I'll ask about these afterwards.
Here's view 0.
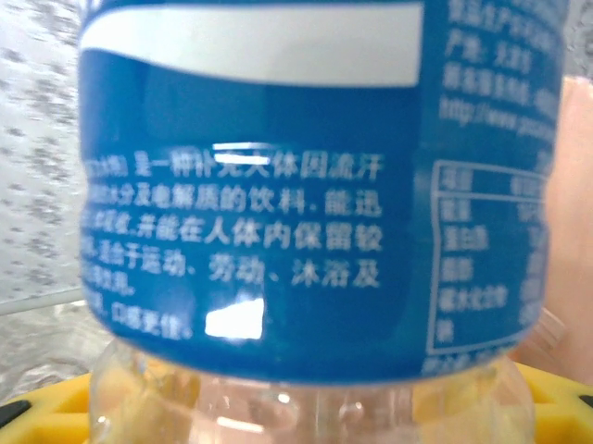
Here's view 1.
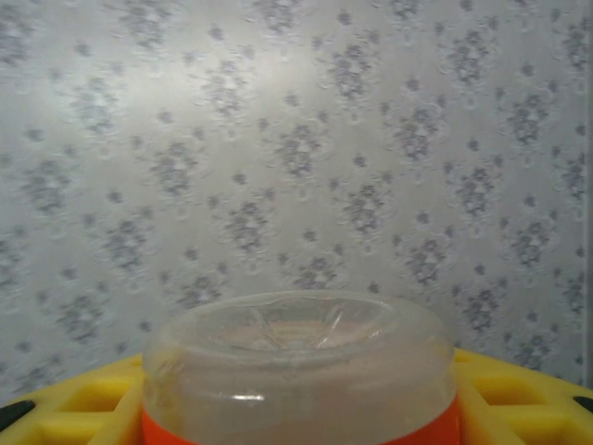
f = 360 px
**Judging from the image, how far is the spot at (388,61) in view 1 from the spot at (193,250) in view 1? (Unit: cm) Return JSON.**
{"result_cm": 25.9}

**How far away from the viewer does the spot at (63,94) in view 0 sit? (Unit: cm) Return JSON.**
{"result_cm": 33.6}

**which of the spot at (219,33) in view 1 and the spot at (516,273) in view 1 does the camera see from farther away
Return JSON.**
{"result": "spot at (516,273) in view 1"}

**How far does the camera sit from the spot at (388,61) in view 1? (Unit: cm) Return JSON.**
{"result_cm": 34.0}

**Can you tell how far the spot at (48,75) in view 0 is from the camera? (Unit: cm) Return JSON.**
{"result_cm": 32.2}

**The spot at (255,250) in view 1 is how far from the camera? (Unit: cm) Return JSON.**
{"result_cm": 35.5}

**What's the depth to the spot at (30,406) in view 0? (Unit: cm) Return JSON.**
{"result_cm": 6.2}

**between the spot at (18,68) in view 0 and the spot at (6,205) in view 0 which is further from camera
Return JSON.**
{"result": "spot at (6,205) in view 0"}

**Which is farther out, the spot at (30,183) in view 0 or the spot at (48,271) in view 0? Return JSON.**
{"result": "spot at (48,271) in view 0"}

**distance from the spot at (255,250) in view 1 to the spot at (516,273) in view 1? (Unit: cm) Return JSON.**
{"result_cm": 27.9}

